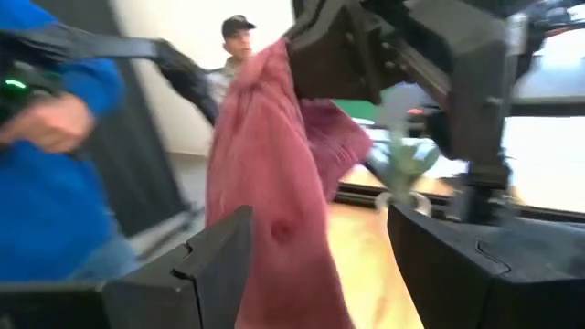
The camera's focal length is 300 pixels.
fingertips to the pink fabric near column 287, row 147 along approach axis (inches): 1.5
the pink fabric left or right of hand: left
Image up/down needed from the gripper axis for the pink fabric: up
